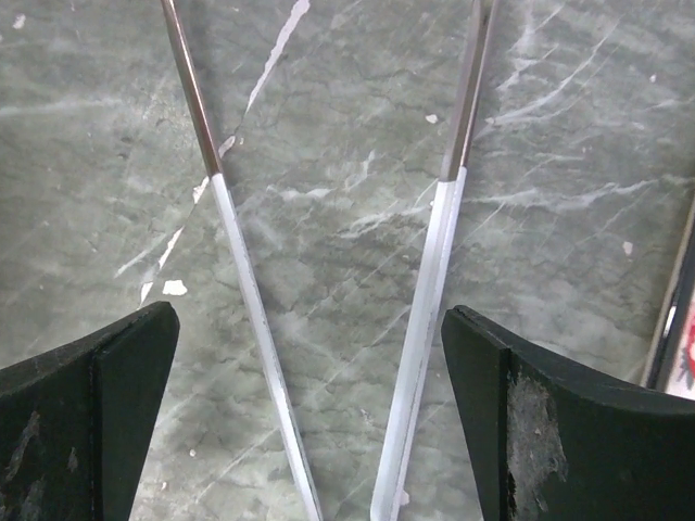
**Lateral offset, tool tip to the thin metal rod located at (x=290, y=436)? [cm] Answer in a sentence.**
The lateral move that lines the hand up with the thin metal rod located at (x=290, y=436) is 0.7 centimetres left.

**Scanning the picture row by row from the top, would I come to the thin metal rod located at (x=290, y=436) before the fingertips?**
No.

